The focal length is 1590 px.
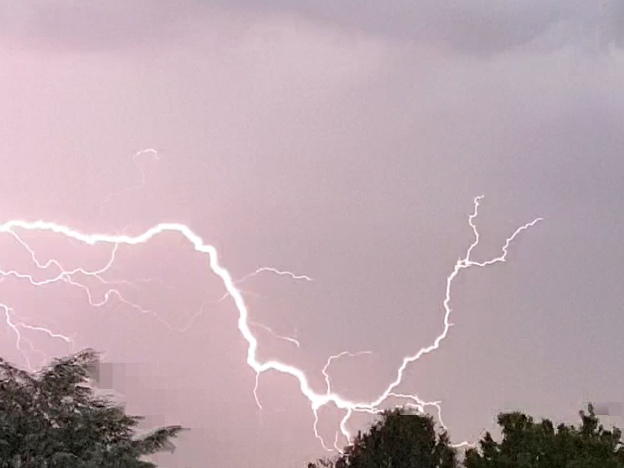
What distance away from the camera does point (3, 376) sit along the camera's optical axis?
4411 cm

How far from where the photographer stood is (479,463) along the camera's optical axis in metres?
55.3

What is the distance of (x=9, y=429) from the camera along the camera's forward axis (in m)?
42.8

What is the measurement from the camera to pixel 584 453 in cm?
5404

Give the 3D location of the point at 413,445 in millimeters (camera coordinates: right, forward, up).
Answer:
(4629, 71873, -9629)

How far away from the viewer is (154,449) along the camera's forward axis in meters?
42.8

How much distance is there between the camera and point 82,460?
135 ft

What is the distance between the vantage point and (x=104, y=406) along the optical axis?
43095mm

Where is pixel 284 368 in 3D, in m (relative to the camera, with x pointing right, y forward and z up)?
(-0.85, 49.34, -4.19)

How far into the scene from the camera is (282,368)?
49250 mm

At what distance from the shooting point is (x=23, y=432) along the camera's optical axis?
42.8 meters

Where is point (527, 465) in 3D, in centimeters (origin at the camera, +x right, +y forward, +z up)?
(730, 5340, -786)
